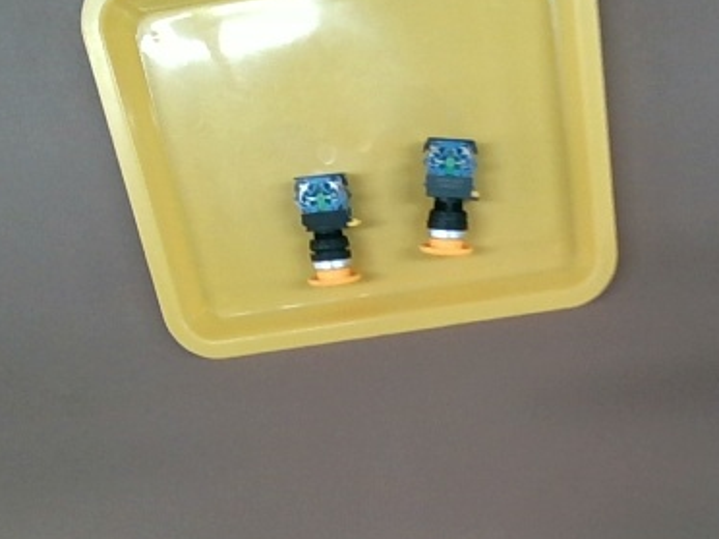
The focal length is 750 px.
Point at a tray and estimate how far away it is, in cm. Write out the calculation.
Position in the image: (256, 66)
Edges: (121, 166), (603, 94)
Span in pixels = √((603 − 121)² + (166 − 94)²) = 487 px
True span ≈ 33.4 cm
Depth = focal length × true span ÷ span in pixels = 750 × 33.4 ÷ 487 = 51.4 cm
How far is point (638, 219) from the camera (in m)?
0.552
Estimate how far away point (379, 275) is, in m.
0.569
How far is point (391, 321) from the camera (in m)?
0.554
